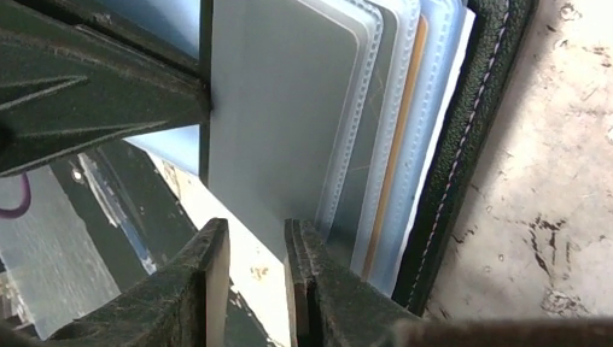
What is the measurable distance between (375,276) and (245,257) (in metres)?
0.080

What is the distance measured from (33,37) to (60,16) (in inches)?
0.52

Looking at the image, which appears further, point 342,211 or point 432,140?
point 342,211

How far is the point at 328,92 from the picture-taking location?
0.403ft

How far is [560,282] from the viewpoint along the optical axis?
0.111 m

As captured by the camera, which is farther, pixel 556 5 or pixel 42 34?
pixel 42 34

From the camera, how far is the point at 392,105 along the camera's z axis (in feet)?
0.366

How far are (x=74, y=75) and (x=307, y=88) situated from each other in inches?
2.74

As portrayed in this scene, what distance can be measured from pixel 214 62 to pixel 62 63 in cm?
4.2

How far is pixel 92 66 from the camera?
0.143 meters

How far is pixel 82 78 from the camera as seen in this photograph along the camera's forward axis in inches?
5.78

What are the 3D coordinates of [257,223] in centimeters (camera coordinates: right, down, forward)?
(-1.6, 1.6, 16.7)

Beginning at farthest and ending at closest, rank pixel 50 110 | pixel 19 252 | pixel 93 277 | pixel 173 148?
pixel 19 252, pixel 93 277, pixel 173 148, pixel 50 110

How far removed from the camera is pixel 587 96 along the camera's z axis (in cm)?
9.6

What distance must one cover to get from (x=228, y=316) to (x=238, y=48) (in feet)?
0.441

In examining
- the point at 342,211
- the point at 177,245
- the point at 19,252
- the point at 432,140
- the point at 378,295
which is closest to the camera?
the point at 378,295

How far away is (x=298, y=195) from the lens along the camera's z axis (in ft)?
0.477

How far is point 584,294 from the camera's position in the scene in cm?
10.8

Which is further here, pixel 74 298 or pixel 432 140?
pixel 74 298

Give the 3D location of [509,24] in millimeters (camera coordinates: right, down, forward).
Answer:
(37, -27, 96)

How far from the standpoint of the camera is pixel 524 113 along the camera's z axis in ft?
0.345

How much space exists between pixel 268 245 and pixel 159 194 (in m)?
0.100

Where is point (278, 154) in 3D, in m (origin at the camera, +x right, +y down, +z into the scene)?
(-0.008, -0.005, 0.146)
